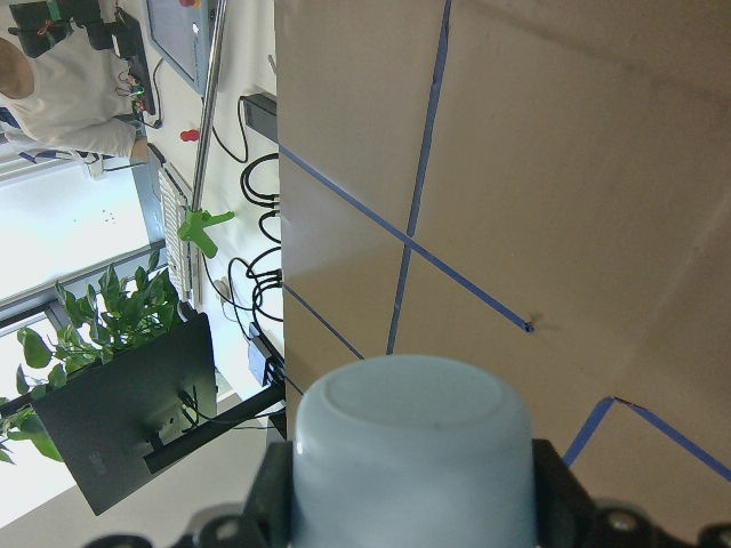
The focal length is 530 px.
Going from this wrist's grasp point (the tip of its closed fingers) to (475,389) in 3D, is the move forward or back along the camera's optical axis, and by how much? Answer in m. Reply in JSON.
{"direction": "back", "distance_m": 0.034}

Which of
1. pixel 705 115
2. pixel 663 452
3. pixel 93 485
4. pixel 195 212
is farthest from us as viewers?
pixel 93 485

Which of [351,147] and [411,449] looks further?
[351,147]

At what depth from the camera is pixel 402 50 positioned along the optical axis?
0.460 metres

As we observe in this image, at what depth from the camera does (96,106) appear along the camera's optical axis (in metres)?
1.406

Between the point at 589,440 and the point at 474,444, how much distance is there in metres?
0.429

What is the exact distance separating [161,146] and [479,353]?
96.1 centimetres

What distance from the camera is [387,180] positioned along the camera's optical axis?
545mm

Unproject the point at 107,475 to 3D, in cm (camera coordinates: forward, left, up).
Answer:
(107.6, 52.8, -40.9)

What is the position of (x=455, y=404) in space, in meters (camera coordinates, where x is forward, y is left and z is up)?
(0.119, -0.020, -0.029)

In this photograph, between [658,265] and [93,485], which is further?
[93,485]

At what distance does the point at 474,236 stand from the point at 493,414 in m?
0.382

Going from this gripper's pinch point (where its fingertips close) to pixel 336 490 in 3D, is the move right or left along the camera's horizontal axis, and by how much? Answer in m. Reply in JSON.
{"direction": "left", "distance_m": 0.018}

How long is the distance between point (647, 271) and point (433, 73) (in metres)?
0.229

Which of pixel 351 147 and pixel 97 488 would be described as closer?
pixel 351 147

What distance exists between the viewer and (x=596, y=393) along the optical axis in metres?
0.451

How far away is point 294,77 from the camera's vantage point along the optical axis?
23.36 inches

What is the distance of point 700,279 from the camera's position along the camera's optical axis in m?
0.346

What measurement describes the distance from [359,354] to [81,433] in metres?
0.561

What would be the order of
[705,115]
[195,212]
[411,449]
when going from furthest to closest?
[195,212], [705,115], [411,449]

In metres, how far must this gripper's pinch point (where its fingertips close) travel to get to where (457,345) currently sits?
0.418

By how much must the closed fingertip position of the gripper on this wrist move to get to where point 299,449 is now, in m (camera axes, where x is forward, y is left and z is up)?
(-0.040, 0.027, 0.018)

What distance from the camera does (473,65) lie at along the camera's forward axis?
411mm

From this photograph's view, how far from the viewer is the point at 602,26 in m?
0.330

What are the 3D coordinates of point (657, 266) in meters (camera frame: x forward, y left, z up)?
(0.366, -0.200, 0.005)

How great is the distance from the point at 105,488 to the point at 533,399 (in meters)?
0.975

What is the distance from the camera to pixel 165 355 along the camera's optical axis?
974 mm
